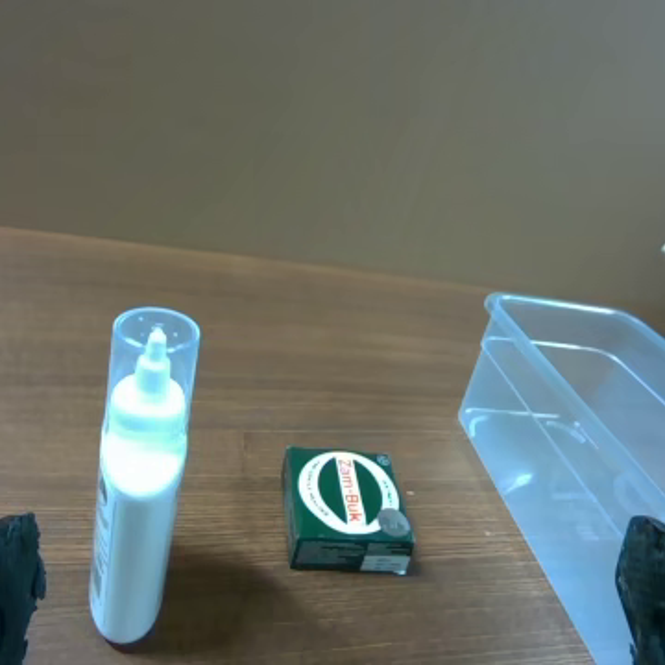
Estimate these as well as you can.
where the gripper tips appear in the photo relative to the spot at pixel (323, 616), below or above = above
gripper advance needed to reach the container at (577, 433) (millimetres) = 183
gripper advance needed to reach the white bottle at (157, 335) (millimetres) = 111
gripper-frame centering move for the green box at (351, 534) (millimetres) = right 9; down 150
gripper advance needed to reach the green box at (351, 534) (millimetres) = 154
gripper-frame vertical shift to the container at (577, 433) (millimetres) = down 109
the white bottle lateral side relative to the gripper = left
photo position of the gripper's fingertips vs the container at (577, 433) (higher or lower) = lower
